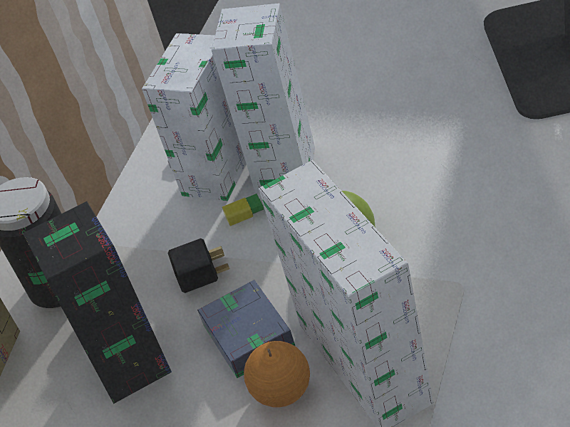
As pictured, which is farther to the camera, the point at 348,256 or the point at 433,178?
the point at 433,178

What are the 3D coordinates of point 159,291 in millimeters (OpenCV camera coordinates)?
(-140, 87, 1228)

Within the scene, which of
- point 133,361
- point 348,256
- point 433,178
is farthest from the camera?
point 433,178

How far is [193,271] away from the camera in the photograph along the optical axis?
119.6cm

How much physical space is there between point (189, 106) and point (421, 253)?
0.301 meters

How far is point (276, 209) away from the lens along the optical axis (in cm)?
98.5

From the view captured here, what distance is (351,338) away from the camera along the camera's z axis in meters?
0.962

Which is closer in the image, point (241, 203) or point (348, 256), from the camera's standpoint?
point (348, 256)

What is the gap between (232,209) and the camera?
4.184ft

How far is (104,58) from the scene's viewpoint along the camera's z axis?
200.3 centimetres

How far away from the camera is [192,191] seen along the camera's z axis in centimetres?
132.0

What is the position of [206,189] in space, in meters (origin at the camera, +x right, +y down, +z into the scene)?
(-0.093, -0.028, 1.308)

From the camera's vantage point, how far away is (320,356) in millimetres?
1121

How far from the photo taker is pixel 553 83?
4.353 ft

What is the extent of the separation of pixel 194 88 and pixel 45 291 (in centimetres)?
27.8

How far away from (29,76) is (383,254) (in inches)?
40.60

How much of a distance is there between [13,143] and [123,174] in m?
0.449

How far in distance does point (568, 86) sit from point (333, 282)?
540mm

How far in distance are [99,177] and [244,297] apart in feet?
3.046

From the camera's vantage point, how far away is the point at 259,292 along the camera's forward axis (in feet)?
3.800

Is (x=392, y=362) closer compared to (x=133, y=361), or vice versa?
(x=392, y=362)

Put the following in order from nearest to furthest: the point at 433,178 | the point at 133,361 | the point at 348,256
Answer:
the point at 348,256 < the point at 133,361 < the point at 433,178

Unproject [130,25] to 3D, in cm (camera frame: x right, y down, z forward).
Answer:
(-29.2, -35.6, 208.4)
